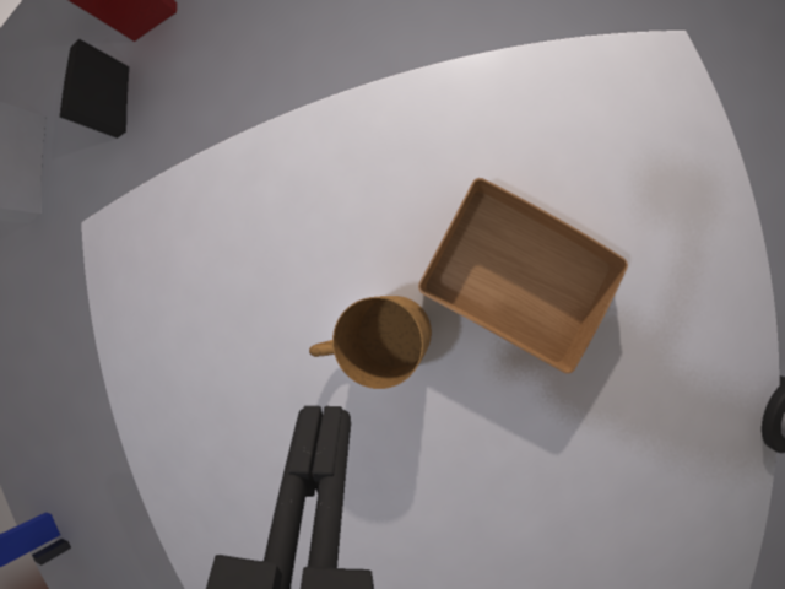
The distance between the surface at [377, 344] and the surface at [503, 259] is 14.8cm.
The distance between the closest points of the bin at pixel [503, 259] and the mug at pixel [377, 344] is 1.3cm.
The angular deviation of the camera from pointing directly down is 11 degrees.
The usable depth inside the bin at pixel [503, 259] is 4.4cm.
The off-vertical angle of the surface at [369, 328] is 90 degrees.
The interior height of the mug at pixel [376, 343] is 7.5cm.
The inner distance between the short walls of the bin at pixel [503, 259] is 15.2cm.
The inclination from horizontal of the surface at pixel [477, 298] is 0 degrees.
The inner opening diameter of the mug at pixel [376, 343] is 7.2cm.
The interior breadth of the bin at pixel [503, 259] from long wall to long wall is 10.9cm.
